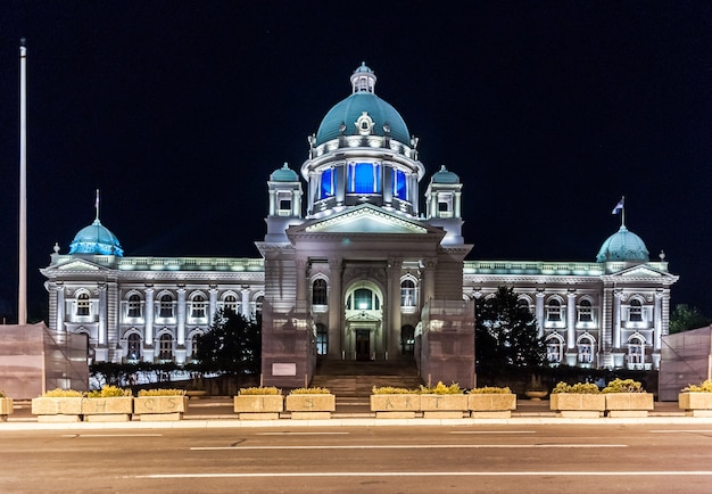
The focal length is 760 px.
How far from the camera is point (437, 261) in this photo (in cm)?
6406

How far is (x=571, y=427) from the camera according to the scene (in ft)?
78.3

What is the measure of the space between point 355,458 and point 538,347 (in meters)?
46.6

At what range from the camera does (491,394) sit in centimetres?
2728

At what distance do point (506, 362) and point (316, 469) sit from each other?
44368 millimetres

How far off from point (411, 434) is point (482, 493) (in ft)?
30.5

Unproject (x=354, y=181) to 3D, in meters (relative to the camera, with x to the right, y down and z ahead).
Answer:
(-0.16, -6.26, 72.62)

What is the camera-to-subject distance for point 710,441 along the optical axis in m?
19.7

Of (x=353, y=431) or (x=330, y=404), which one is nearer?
(x=353, y=431)

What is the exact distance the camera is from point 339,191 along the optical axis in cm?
7188

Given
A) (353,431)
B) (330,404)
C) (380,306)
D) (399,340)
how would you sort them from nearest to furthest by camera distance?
(353,431) → (330,404) → (399,340) → (380,306)

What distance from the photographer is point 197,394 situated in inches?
1934

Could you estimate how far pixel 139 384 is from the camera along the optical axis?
60.9 m

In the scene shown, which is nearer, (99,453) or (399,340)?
(99,453)

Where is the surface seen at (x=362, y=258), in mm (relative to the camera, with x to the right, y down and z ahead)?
(514, 982, 62344)

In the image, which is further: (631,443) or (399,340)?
(399,340)

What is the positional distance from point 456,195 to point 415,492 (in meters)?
60.2

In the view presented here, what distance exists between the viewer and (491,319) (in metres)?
61.4

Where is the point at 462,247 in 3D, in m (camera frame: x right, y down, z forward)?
(9.55, 0.05, 68.12)

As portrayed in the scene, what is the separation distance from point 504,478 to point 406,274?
60.8m

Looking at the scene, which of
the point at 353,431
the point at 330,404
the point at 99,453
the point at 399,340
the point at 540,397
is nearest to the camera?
the point at 99,453

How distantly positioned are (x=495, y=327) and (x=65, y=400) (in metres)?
43.3

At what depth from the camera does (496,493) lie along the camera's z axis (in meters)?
12.7
